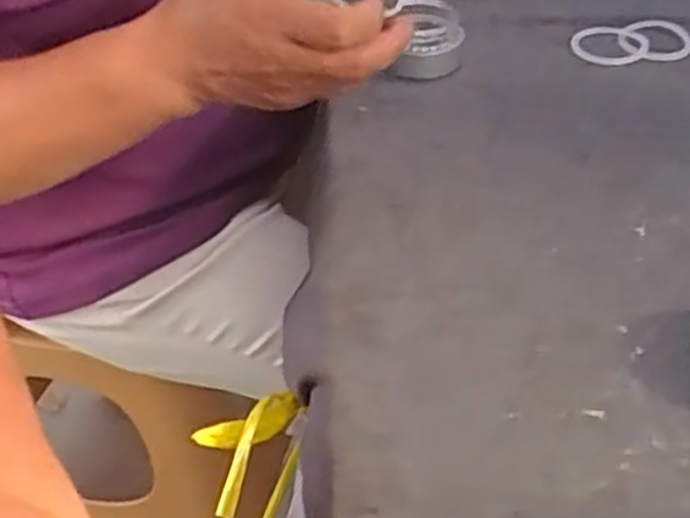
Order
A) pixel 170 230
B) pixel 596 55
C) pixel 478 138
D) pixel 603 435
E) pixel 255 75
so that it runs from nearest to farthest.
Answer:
pixel 603 435 → pixel 255 75 → pixel 478 138 → pixel 596 55 → pixel 170 230

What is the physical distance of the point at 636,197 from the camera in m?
0.48

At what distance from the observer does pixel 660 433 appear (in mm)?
357

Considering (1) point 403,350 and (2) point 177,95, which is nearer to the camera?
(1) point 403,350

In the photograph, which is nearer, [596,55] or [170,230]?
[596,55]

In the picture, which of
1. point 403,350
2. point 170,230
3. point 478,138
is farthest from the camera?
point 170,230

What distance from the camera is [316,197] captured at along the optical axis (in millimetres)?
509

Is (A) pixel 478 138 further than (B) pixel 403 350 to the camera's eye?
Yes

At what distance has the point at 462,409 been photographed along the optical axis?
1.245 feet

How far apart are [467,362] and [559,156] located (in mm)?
183

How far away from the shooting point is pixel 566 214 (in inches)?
18.77

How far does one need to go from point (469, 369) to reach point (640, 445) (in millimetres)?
84

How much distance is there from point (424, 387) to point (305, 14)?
0.645ft

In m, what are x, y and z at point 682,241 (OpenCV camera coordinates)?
(0.180, -0.010, 0.450)

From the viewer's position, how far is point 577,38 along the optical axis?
612 millimetres

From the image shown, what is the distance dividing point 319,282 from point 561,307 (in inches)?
4.93

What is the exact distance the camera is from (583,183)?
499 mm

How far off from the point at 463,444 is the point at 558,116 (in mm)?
271

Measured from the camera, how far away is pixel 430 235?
473mm

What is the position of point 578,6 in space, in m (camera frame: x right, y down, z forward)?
(0.177, -0.192, 0.645)

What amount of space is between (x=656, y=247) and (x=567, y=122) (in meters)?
0.13

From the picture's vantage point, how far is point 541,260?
1.464 ft

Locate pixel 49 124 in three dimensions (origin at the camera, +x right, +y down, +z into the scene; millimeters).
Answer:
(-168, -77, 505)
